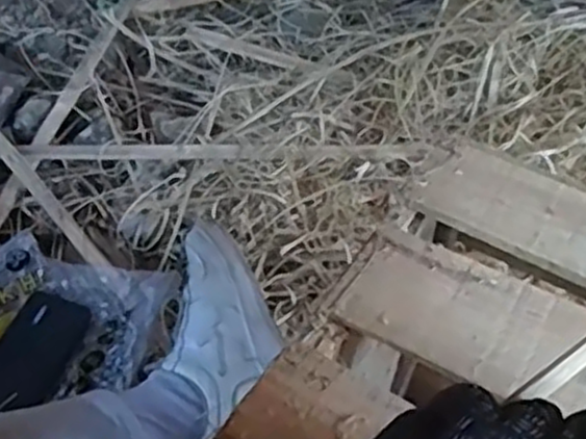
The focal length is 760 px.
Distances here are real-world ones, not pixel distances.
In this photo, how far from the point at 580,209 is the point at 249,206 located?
1.692ft

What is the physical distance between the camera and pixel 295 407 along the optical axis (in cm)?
37.9

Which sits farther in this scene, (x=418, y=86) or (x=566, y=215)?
(x=418, y=86)

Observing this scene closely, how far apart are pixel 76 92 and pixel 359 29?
456mm

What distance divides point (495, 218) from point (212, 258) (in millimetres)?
364

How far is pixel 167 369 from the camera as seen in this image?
28.82 inches

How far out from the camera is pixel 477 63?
3.371 ft

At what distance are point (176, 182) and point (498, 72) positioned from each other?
449 millimetres

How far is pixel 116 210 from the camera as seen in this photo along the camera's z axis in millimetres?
999

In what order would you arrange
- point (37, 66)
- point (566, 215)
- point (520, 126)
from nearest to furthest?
1. point (566, 215)
2. point (520, 126)
3. point (37, 66)

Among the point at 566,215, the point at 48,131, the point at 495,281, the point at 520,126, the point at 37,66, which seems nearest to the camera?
the point at 495,281

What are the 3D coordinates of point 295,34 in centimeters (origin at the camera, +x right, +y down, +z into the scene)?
(0.3, -30.8, 127.0)

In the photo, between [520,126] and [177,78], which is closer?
[520,126]

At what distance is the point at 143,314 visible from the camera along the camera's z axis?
836 millimetres

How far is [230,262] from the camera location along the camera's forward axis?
2.627 ft

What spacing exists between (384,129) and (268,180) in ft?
0.592

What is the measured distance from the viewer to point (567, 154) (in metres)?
0.916

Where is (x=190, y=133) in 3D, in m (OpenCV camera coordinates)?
(-0.141, -0.119, 1.050)

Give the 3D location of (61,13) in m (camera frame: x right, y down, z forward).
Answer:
(-0.399, -0.357, 1.294)

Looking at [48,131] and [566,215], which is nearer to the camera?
[566,215]

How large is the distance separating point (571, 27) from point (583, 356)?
77.1 centimetres

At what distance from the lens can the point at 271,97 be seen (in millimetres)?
1106

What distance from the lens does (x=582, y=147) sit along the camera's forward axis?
92.0 cm
